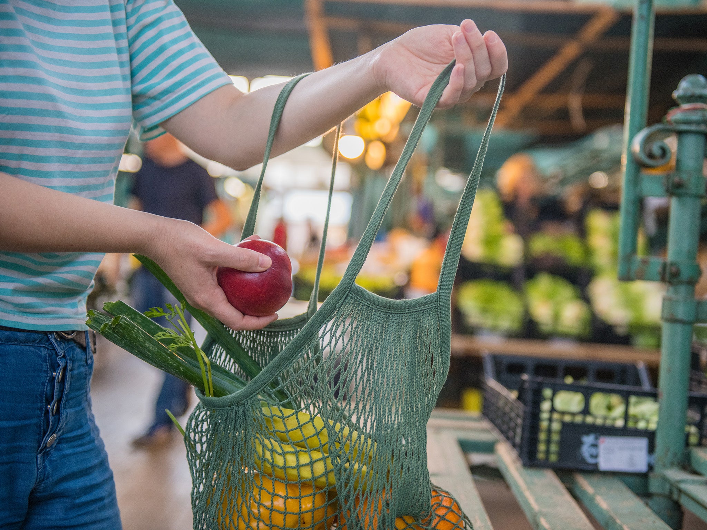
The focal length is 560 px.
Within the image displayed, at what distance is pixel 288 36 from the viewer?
6.65 metres

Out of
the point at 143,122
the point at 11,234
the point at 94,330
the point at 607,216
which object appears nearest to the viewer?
the point at 11,234

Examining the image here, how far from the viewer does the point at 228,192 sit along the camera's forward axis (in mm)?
18281

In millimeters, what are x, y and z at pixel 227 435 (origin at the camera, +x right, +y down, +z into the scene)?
(-177, 240, 789)

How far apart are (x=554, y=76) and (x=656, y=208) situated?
4.97 feet

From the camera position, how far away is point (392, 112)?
17.8ft

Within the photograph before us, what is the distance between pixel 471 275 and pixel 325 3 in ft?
5.97

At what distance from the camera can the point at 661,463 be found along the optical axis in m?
1.40

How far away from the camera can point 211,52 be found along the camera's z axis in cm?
714

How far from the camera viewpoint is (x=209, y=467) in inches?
32.9

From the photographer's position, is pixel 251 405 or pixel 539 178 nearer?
pixel 251 405

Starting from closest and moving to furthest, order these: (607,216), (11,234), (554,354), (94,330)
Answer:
(11,234) < (94,330) < (554,354) < (607,216)

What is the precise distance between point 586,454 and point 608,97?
4.75 meters

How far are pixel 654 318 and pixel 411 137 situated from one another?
9.83ft

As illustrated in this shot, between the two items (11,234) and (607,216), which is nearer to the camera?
(11,234)

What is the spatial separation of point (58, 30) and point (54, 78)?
0.31ft

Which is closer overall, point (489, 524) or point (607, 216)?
point (489, 524)

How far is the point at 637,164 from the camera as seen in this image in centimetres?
143

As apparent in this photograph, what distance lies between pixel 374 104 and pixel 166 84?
4.45 meters

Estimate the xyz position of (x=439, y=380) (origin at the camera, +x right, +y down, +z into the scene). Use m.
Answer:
(0.13, 0.17, 0.82)

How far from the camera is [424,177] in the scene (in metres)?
8.98

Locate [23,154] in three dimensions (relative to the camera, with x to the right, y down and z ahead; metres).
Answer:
(-0.50, -0.17, 0.86)

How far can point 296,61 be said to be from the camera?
734 cm
